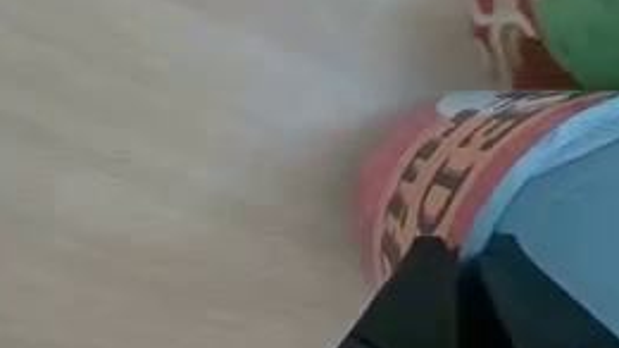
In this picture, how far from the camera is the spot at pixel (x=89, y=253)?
20 cm

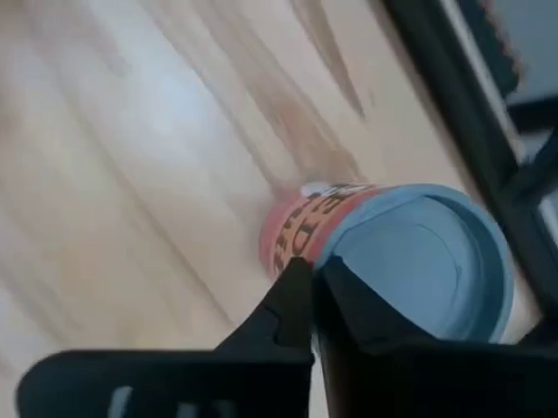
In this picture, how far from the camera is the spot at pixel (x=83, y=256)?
18 cm

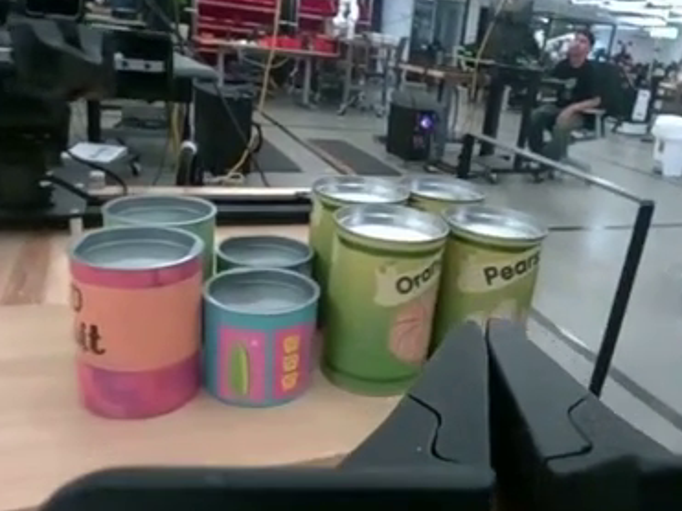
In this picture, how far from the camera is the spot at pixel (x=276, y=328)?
33 cm

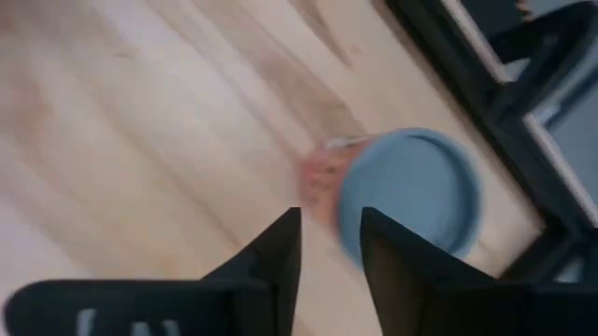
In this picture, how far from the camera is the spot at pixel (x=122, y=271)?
18 cm

